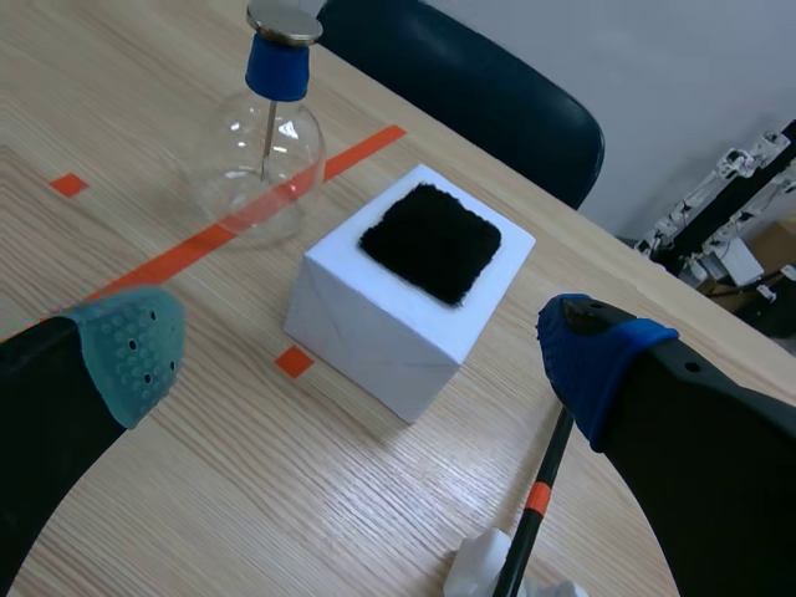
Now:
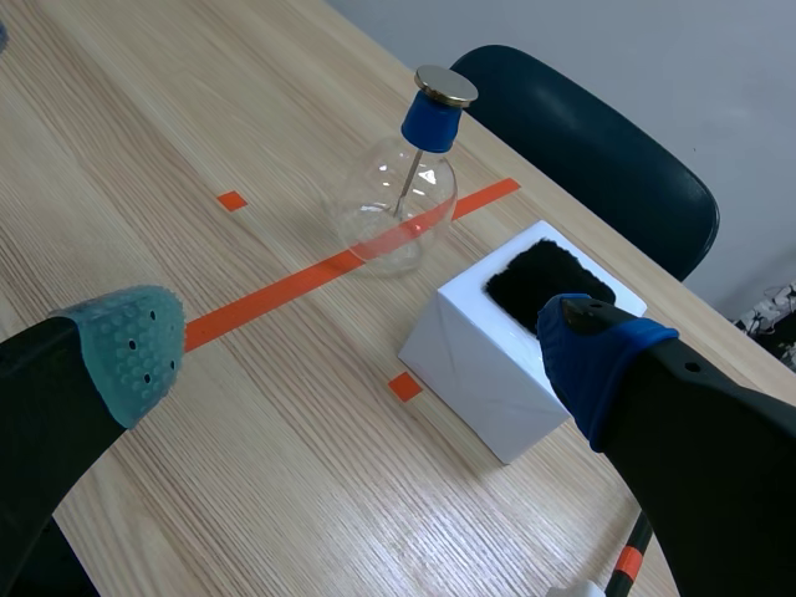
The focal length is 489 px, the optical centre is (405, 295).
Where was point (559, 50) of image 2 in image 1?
out of view
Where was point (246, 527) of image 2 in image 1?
[120, 550]
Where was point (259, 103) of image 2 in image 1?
[93, 68]
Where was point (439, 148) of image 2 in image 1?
[292, 96]
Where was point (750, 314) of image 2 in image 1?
[652, 232]
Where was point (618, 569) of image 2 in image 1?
[528, 506]
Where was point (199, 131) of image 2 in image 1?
[16, 106]
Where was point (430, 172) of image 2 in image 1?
[289, 124]
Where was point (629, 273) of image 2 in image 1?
[525, 208]
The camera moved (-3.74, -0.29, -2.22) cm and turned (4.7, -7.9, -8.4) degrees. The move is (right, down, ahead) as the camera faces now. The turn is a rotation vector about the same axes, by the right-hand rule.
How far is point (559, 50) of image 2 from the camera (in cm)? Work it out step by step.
Match in image 1: out of view, so can't triangulate
Estimated depth ≈ 130.0 cm
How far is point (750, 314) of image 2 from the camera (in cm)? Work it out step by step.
Match in image 1: (652, 232)
Lens distortion: small
With the camera's turn undone = (652, 232) rotated by (-4.7, 7.9, 8.4) degrees = (746, 314)
Shift in x = 746 − 750 = -4 px, too small to triangulate
Estimated depth ≈ 155.5 cm
